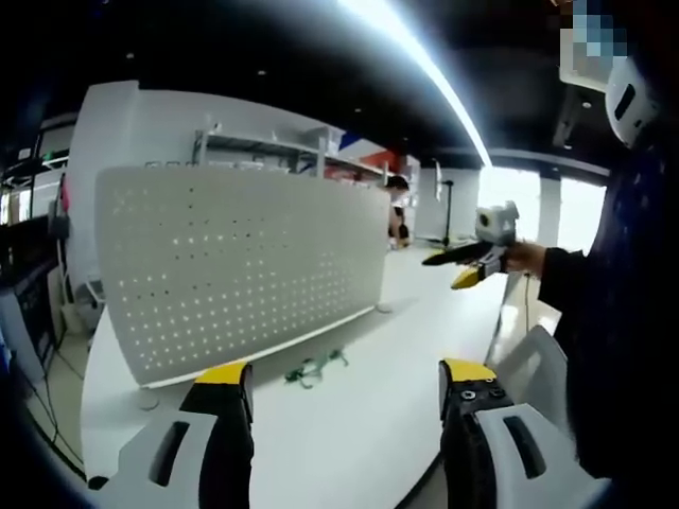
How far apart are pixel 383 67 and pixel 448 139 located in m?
2.574

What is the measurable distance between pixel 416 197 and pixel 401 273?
450.1 centimetres

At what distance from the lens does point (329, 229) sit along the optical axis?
0.508m

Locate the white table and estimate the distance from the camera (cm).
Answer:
(340, 435), 25.4 cm

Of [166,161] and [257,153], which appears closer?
[166,161]

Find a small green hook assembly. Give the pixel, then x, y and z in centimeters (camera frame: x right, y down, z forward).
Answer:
(315, 368), at (-5.6, 21.9, 41.0)

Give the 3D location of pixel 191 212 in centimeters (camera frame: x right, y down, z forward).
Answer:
(-23.1, -7.0, 28.1)

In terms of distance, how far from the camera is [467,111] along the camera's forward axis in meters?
2.415

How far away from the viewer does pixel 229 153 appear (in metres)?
2.317

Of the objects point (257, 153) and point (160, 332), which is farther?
point (257, 153)

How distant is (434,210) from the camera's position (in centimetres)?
510.8

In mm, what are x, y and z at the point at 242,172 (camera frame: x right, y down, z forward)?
(-168, -144, 329)

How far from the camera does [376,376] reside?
394 mm

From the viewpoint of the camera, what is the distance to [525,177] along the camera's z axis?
148.19 inches

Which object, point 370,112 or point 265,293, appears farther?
point 370,112

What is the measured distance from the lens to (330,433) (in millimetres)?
257

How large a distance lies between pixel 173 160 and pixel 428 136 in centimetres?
427.6

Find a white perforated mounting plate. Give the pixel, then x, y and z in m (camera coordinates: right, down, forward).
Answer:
[244,265], at (-0.174, 0.012, 0.371)

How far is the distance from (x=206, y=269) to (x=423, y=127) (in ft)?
13.969

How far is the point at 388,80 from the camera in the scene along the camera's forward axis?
6.882 ft
